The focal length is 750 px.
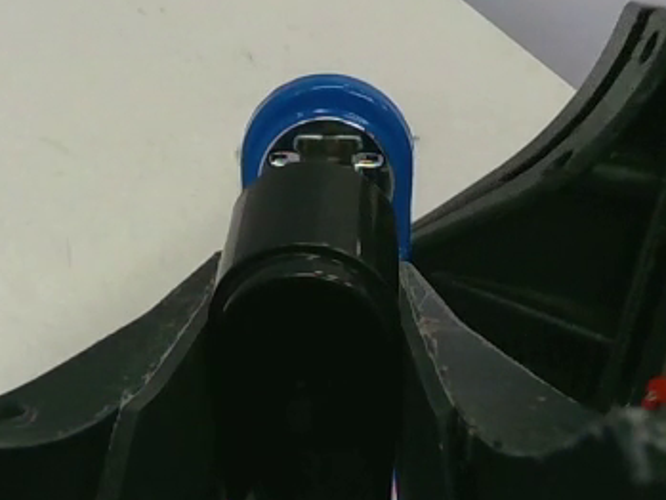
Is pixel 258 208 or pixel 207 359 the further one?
pixel 258 208

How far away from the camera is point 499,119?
0.61 meters

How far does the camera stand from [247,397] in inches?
3.22

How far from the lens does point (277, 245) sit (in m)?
0.11

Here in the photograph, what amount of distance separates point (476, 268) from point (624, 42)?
0.222ft

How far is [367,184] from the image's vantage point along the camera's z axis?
0.13 m

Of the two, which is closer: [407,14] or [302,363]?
[302,363]

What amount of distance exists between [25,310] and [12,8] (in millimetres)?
247

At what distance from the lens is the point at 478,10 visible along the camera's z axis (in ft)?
2.38

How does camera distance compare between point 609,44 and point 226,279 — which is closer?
point 226,279

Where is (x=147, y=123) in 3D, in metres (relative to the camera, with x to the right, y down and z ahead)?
(-0.126, -0.087, 0.509)

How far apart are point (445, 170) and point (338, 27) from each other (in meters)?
0.16

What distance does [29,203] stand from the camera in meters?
0.45

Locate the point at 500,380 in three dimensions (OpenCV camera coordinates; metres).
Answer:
(0.019, 0.015, 0.085)

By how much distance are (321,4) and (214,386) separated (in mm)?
587

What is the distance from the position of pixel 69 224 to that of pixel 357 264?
0.38 m

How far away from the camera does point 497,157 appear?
0.58m

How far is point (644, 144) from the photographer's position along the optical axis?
167mm

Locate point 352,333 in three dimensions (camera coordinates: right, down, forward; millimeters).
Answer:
(3, 11, 104)

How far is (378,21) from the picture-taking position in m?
0.64

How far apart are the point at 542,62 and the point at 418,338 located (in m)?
0.66

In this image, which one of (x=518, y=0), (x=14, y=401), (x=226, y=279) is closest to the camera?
(x=14, y=401)

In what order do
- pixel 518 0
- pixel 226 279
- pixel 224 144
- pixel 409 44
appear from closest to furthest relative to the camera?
pixel 226 279 < pixel 224 144 < pixel 409 44 < pixel 518 0
